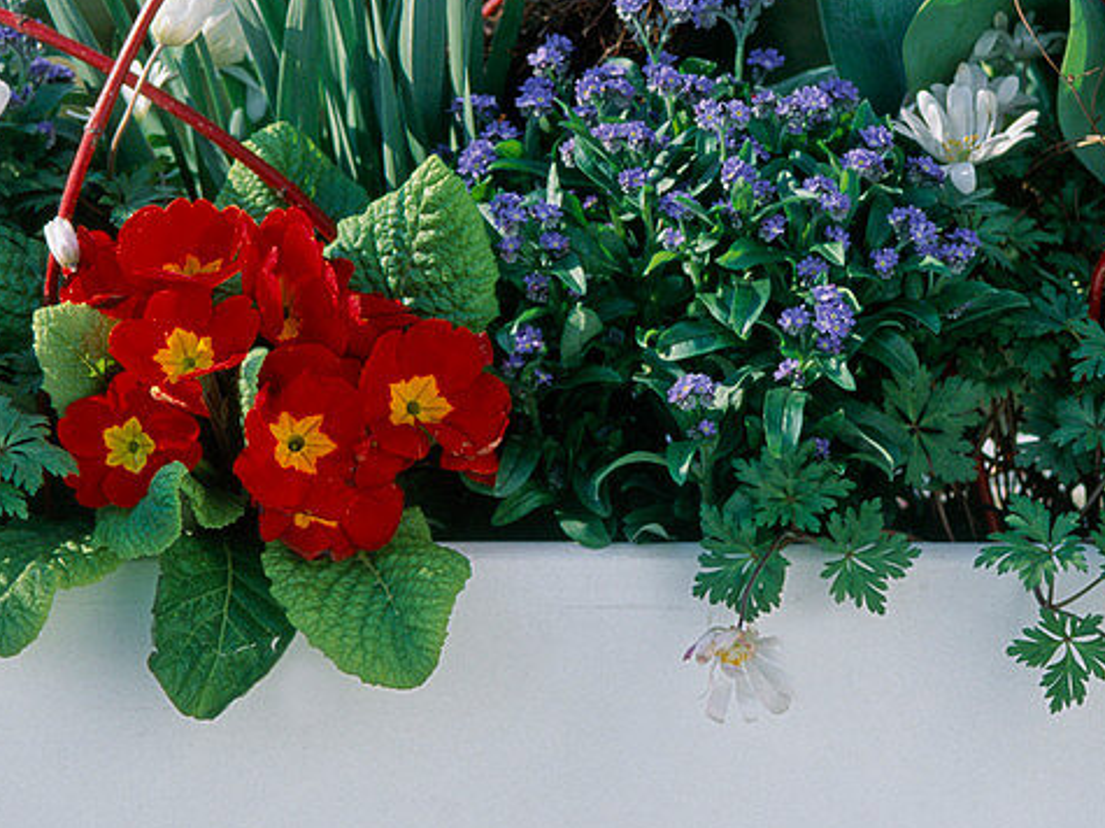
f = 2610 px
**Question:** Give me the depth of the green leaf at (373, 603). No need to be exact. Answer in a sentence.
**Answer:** By my estimate, the green leaf at (373, 603) is 66 cm from the camera.

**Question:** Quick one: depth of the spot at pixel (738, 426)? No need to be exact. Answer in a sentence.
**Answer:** From the lens, the spot at pixel (738, 426) is about 70 cm away.

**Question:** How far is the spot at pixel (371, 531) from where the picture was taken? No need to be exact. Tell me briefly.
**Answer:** The spot at pixel (371, 531) sits 67 cm from the camera.

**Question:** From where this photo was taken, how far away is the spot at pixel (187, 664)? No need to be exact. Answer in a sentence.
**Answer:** In camera coordinates, the spot at pixel (187, 664) has a depth of 66 cm.

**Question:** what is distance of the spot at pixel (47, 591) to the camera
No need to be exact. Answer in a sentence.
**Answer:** The spot at pixel (47, 591) lies at roughly 66 cm from the camera.

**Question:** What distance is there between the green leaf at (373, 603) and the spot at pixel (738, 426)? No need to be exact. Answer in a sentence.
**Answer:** The vector from the green leaf at (373, 603) to the spot at pixel (738, 426) has a length of 11 cm.

